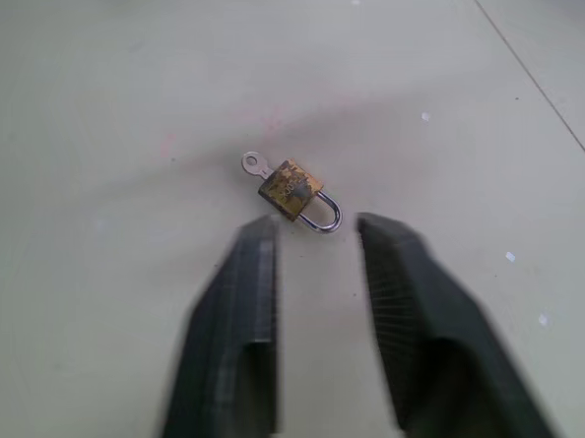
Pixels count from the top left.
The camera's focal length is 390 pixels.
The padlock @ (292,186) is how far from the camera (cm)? 18.1 centimetres.
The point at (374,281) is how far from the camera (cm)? 8.6 centimetres.
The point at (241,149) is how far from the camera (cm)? 19.7 centimetres.
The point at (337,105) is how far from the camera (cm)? 21.9 centimetres.
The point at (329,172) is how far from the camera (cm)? 20.0 centimetres.
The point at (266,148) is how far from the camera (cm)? 20.0 centimetres.
